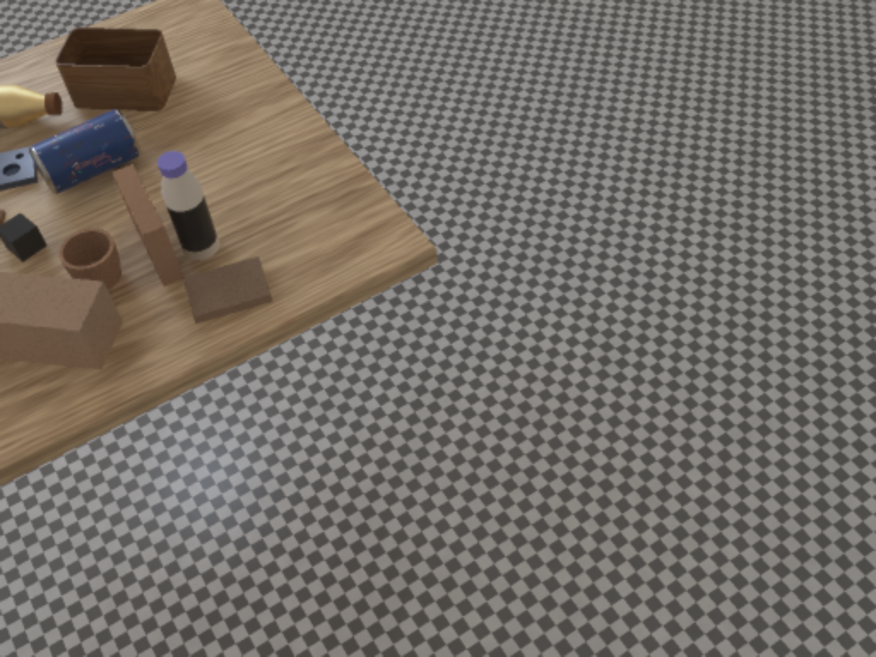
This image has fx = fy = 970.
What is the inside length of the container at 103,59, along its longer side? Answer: 5 inches
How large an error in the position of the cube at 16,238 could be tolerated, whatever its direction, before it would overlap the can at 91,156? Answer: 2 inches
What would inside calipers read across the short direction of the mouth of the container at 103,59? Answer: 3 inches
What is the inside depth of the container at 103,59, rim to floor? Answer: 3 inches
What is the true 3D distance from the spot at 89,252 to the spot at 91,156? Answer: 6 inches
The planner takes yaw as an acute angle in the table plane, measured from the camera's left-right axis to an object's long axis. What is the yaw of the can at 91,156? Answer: 35°
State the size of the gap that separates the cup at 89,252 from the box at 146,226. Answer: 1 inch
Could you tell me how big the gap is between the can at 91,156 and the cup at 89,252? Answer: 4 inches
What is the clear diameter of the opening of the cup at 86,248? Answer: 2 inches
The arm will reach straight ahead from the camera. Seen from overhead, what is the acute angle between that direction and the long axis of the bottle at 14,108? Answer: 89°
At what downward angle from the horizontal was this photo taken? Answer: 53°
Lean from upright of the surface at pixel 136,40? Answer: 0°
